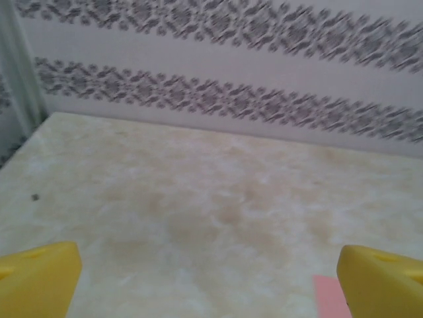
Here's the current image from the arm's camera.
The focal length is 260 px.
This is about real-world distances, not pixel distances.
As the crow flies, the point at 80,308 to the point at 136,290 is 5.7 cm.
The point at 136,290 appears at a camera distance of 28.7 cm.
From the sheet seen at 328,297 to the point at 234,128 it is 32.1 cm.
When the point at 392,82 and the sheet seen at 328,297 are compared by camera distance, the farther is the point at 392,82.
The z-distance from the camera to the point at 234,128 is 51.7 cm.
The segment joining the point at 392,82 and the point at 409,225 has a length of 23.3 cm.
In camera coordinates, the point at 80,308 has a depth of 26.8 cm.
